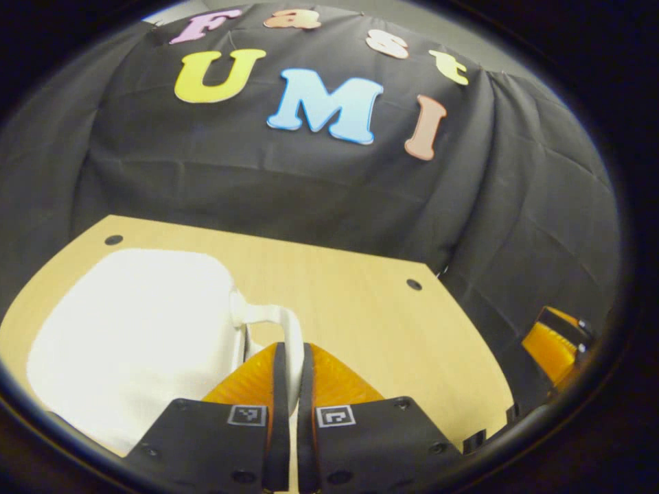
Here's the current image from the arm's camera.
Tell me if the surface at (425, 152) is farther away than the surface at (241, 90). Reply YES or NO.
Answer: YES
Tell me how far into the scene the surface at (187, 104) sits, measured from the camera.
Answer: Estimated at 575 millimeters.
What depth does the camera see the surface at (178, 155) at?
Answer: It's roughly 671 millimeters from the lens.
Give the depth of the surface at (369, 348) relative to the camera.
Answer: 414 millimeters.
Tell me the distance from the camera to the surface at (441, 314).
Answer: About 608 millimeters from the camera.
Report the depth value at the surface at (414, 143).
Answer: About 819 millimeters.
